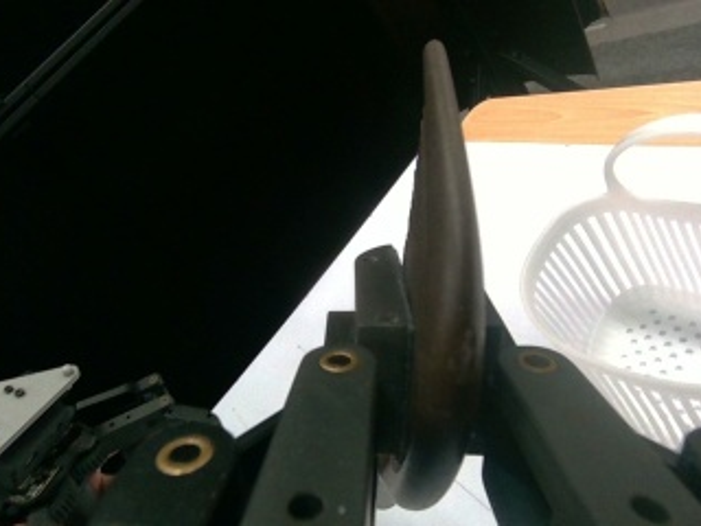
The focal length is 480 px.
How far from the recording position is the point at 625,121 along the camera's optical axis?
43.8cm

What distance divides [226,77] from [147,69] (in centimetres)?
17.8

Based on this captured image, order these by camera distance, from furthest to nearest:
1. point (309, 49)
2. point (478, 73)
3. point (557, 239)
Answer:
point (478, 73)
point (309, 49)
point (557, 239)

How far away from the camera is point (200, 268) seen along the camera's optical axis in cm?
118.8

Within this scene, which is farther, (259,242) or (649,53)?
(649,53)

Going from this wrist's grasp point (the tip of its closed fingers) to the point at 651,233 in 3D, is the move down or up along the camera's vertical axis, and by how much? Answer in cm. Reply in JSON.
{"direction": "up", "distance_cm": 2.4}

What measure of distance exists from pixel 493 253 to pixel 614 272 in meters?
0.131

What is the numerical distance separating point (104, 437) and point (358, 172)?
118.7 cm

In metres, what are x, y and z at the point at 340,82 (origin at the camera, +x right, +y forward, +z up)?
(-0.026, 1.312, 0.499)

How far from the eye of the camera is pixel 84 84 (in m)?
0.958

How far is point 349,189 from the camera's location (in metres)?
1.398

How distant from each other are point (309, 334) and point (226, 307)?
0.794m

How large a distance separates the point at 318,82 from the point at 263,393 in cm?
99.4

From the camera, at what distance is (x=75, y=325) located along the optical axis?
3.459 feet

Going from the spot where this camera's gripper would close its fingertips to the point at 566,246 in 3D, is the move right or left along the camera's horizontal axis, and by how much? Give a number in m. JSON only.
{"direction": "right", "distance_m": 0.113}

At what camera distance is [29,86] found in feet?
2.980

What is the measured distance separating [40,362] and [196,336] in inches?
13.10

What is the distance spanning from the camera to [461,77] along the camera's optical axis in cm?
149.2

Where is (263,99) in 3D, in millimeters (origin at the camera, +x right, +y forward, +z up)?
(-215, 1193, 408)

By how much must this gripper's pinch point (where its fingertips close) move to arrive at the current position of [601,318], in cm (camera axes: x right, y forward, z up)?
(14.7, 18.4, -2.7)

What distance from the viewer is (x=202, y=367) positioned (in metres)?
1.245

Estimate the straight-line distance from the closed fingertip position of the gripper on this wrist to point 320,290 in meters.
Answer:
0.441

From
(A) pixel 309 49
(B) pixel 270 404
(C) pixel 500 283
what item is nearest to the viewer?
(C) pixel 500 283

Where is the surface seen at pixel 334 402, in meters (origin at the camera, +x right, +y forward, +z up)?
(-0.002, 0.065, -0.019)

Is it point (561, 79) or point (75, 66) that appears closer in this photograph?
point (75, 66)

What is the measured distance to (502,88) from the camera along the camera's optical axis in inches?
58.71
